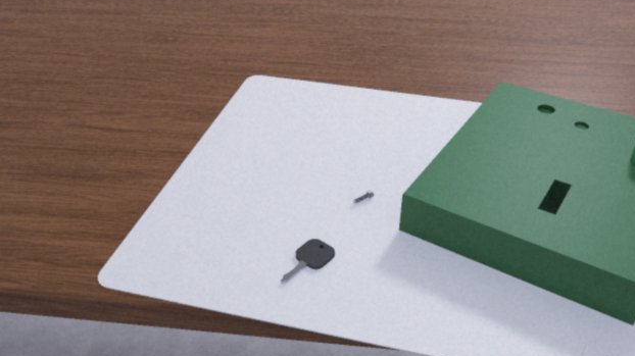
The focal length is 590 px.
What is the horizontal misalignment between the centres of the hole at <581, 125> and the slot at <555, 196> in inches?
5 inches
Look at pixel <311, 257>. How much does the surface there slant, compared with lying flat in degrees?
0 degrees
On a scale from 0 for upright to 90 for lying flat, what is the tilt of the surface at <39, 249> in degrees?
90 degrees
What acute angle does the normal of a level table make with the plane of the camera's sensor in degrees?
37 degrees
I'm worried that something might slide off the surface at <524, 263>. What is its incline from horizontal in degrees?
90 degrees
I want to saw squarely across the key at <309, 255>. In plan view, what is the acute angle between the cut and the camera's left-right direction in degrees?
41 degrees
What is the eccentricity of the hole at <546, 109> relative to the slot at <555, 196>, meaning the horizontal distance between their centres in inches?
5 inches
